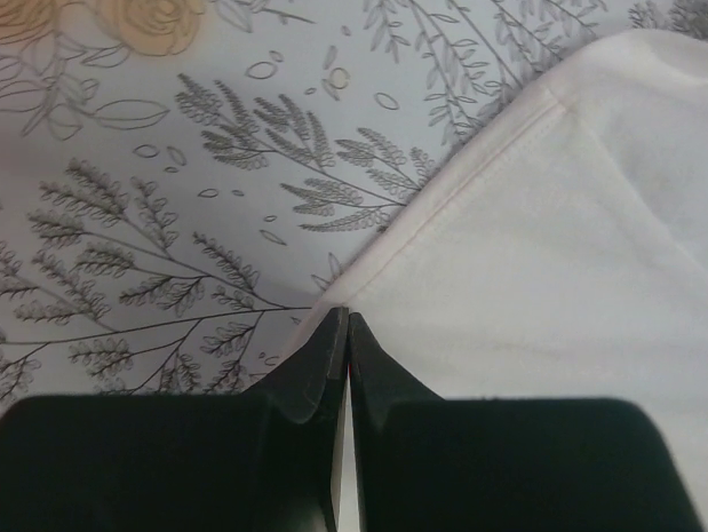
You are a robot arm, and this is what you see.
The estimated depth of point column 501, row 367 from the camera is 16.6 centimetres.
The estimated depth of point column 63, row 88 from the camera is 12.6 centimetres.
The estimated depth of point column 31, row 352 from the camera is 13.8 centimetres.
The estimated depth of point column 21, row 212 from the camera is 13.0 centimetres.
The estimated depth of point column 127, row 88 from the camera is 12.9 centimetres.
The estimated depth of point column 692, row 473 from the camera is 18.5 centimetres.
